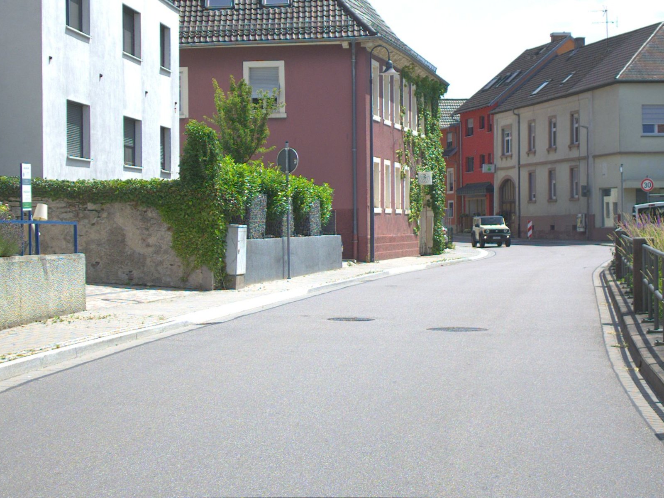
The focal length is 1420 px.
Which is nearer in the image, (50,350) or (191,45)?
(50,350)

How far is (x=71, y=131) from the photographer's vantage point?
30.9 m

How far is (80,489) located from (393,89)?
4235 cm

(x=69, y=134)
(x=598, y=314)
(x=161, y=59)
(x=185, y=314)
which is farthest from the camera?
(x=161, y=59)

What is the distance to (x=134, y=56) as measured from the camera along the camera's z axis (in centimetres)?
3578

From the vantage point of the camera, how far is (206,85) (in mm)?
46830

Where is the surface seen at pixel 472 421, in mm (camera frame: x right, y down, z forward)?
(1040, 1271, 10580)

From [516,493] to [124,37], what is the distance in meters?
28.4

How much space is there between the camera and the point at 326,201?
3800 cm

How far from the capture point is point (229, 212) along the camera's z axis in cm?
2776

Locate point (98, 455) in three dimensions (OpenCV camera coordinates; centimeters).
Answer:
(-147, 129, 896)

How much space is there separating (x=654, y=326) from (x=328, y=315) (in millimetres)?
5133

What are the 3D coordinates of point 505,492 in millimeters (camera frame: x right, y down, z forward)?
(962, 1346, 7923)

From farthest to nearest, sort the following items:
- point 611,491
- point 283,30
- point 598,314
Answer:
point 283,30, point 598,314, point 611,491

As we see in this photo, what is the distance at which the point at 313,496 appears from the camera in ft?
25.3

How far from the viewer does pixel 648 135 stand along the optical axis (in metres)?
78.1

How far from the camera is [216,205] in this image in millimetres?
27715

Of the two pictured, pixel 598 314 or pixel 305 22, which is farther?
pixel 305 22

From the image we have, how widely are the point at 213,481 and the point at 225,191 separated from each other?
19804mm

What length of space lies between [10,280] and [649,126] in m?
65.3

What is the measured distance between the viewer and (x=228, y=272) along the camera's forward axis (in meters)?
28.0

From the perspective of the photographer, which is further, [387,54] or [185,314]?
[387,54]

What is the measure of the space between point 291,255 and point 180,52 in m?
10.3
